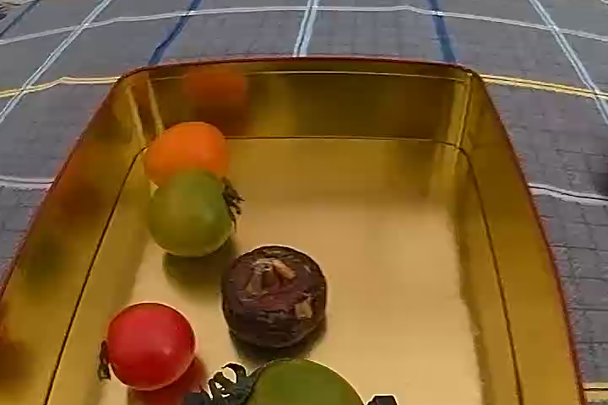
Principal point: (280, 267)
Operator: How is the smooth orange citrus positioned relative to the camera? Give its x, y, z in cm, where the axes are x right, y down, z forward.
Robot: (-4.3, -5.3, 22.2)
